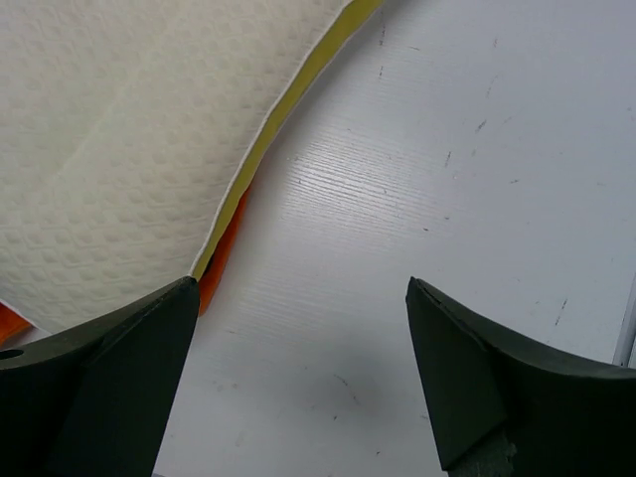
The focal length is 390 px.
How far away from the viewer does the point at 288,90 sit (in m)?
0.296

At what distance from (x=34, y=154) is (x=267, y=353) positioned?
0.815ft

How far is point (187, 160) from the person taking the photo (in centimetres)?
27.7

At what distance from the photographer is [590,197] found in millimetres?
353

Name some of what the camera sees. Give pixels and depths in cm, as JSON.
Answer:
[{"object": "bare table", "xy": [417, 199], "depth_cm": 36.5}]

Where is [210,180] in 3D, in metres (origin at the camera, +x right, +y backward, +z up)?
(-0.079, -0.283, 0.047)

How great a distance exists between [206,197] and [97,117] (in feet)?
0.320

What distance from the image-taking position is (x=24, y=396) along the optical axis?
0.062 metres

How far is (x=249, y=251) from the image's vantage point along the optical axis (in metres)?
0.376

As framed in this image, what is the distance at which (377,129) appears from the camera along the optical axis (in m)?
0.370

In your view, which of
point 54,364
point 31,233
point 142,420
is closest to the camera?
point 54,364

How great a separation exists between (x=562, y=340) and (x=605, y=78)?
0.802 feet

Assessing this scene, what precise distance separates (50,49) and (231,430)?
13.89 inches

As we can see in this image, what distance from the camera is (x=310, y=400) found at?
14.55 inches

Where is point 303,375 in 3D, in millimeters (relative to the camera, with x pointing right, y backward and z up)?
(-14, -371, -125)

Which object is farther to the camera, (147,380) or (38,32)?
(38,32)

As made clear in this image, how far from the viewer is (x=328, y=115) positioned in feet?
1.226

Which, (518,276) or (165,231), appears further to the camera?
(518,276)
